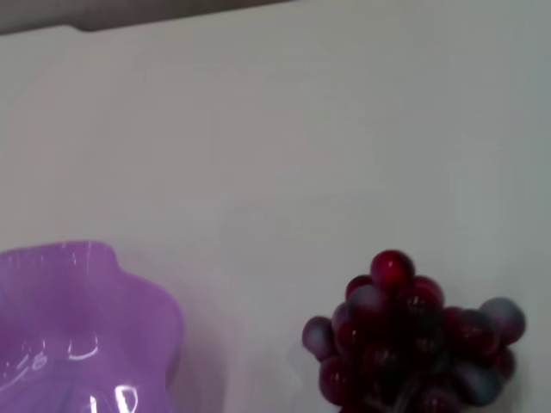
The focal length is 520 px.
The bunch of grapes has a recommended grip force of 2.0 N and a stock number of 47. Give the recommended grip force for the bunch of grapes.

2.0 N

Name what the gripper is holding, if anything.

Nothing visible

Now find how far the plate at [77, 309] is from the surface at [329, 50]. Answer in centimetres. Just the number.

29.7

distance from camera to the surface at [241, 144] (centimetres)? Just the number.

41.4

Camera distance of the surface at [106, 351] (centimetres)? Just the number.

31.4

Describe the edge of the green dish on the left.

The dish on the left is purple, not green, and its edge is wavy.

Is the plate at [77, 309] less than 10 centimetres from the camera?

nope

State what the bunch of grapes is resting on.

A pale, whitish surface

